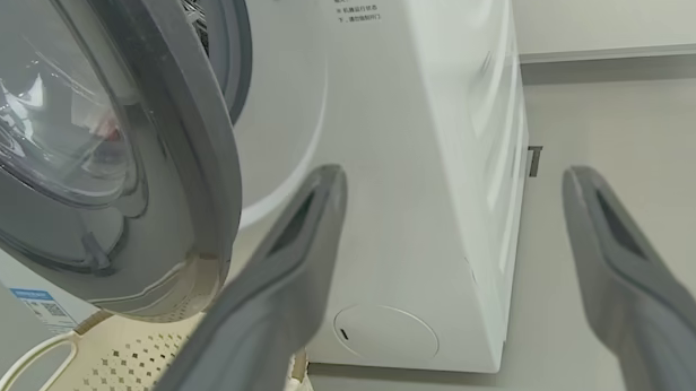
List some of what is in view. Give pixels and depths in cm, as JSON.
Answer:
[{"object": "white washing machine", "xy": [433, 64], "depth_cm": 34.6}]

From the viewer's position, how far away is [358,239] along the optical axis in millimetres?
463

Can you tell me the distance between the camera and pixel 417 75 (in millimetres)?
342

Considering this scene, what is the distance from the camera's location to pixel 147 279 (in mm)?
384

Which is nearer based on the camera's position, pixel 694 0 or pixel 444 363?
pixel 444 363

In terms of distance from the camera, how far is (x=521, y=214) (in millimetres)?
723

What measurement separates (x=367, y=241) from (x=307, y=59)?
161mm

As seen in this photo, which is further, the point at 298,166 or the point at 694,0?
the point at 694,0

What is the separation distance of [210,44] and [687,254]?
0.558 meters

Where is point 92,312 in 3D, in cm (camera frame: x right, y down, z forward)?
(-27.5, 12.5, 66.9)

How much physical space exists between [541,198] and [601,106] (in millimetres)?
243

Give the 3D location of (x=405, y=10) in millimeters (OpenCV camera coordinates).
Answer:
(33, -107, 316)

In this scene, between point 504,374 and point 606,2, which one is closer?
point 504,374

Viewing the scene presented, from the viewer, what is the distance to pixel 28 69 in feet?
1.723

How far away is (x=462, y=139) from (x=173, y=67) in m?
0.231

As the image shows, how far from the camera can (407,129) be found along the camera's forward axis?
1.224 feet

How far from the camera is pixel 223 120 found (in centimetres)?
27.5

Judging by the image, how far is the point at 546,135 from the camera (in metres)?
0.839
